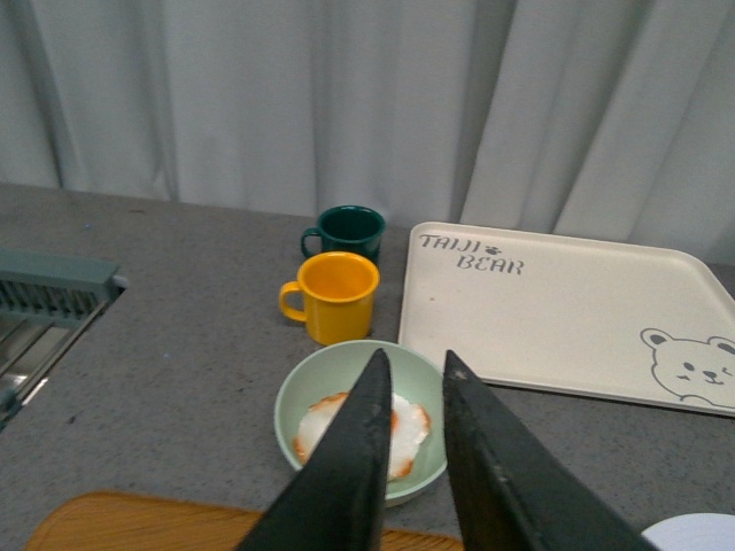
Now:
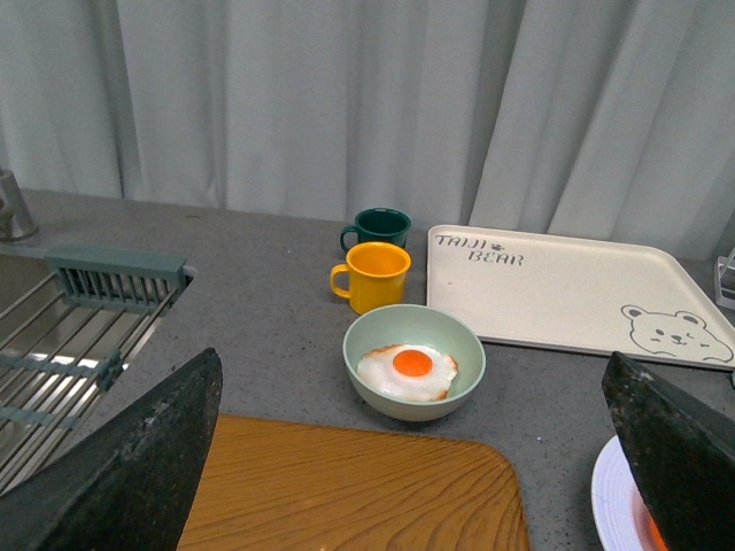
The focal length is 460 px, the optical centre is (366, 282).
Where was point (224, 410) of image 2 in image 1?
[123, 484]
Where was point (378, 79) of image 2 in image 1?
[347, 46]
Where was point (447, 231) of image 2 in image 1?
[434, 229]
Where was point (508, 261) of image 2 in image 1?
[505, 268]
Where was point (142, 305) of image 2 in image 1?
[72, 319]
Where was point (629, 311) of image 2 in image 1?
[651, 337]
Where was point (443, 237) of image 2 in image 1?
[429, 236]
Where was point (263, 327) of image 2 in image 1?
[195, 360]
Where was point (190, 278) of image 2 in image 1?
[121, 290]
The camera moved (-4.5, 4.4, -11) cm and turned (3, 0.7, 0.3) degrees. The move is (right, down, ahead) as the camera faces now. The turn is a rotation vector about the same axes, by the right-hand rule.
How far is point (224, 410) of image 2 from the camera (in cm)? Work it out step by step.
In image 1: (123, 484)
Lens distortion: small
Without the rotation = (123, 484) rotated by (-3, -0.7, -0.3) degrees = (111, 516)
Shift in x = 111 - 224 = -113 px
Pixels from centre = 111 - 366 = -255 px
Depth = (focal length · move right - pixels from centre · move ahead) / shift = (460 · (-4.5) - (-255) · (-11)) / (-113) = (-2070 - 2805) / (-113) = -4875 / (-113) = 43.1 cm
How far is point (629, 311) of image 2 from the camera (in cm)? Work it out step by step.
In image 1: (651, 337)
Lens distortion: small
Without the rotation = (651, 337) rotated by (-3, -0.7, -0.3) degrees = (646, 360)
Shift in y = 360 - 311 = 49 px
Pixels from centre = 360 - 282 = 78 px
Depth = (focal length · move down - pixels from centre · move ahead) / shift = (460 · 4.4 - 78 · (-11)) / 49 = (2024 - (-858)) / 49 = 2882 / 49 = 58.8 cm
